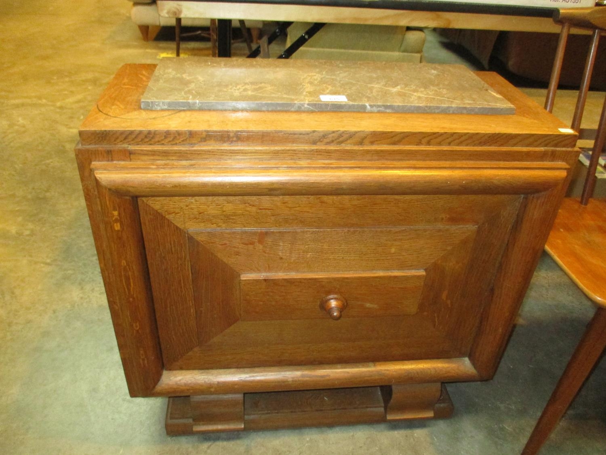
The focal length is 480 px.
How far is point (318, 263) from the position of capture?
0.87m

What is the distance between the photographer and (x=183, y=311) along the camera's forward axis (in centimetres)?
90

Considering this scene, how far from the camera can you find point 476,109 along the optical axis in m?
0.85

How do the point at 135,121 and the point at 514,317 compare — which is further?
the point at 514,317

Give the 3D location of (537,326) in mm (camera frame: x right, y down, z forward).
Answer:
(733, 310, 1500)

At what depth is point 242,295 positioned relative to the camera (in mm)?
885

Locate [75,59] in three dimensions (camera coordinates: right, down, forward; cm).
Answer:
(-162, -120, 344)

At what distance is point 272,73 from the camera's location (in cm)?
94

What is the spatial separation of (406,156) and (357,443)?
721mm

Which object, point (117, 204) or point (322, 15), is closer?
point (117, 204)

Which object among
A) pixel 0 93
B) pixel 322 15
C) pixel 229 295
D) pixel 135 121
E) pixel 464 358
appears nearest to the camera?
pixel 135 121

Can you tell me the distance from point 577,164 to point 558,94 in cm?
178

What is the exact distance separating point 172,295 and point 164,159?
0.89ft

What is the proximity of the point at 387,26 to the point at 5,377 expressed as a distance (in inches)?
86.1

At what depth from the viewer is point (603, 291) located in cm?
86

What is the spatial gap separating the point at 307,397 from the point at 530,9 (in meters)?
1.16

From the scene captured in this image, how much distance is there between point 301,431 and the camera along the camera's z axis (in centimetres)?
115

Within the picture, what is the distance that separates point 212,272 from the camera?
33.7 inches

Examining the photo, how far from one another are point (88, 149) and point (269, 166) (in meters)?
0.27

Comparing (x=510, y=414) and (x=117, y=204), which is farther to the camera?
(x=510, y=414)

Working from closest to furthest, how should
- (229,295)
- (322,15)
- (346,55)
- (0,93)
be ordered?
(229,295) < (322,15) < (346,55) < (0,93)

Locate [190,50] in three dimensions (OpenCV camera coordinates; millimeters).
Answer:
(-883, -1381, 3760)

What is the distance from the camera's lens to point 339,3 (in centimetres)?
121
